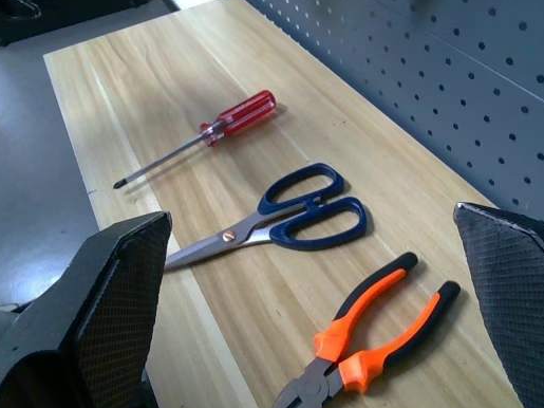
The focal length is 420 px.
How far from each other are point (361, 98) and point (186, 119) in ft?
0.58

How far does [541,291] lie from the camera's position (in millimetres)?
71

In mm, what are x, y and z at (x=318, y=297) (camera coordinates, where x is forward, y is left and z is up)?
(280, -31, -62)

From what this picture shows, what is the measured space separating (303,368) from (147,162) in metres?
0.24

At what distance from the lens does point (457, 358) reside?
243 mm

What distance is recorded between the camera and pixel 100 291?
0.220 ft

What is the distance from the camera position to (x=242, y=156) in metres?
0.38

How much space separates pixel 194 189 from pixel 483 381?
25.0 cm

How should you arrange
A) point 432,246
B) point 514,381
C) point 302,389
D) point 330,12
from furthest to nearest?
point 330,12 → point 432,246 → point 302,389 → point 514,381

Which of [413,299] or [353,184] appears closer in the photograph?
[413,299]

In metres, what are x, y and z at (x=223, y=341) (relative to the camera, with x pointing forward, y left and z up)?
(0.268, 0.031, -0.088)

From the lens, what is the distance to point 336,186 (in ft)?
1.11

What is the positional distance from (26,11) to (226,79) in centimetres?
24.6

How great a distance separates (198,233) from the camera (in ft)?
1.07

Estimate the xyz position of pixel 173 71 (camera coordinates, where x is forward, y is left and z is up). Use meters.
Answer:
(0.488, 0.115, 0.156)

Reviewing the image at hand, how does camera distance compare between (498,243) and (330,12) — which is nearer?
(498,243)

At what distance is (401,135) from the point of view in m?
0.37

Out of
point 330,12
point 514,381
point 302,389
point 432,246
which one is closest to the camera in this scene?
point 514,381

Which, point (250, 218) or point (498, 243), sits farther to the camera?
point (250, 218)

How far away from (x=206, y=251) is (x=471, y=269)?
233mm

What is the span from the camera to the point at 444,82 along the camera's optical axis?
1.095ft

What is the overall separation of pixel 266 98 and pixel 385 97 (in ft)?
0.39

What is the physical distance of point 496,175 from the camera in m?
0.32
